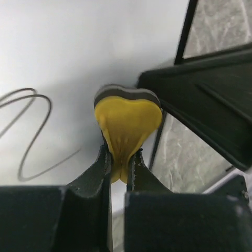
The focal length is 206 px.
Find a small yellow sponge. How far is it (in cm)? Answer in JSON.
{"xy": [126, 118], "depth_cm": 11.1}
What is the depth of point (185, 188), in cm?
34.2
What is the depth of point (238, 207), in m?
0.034
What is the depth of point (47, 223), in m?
0.032
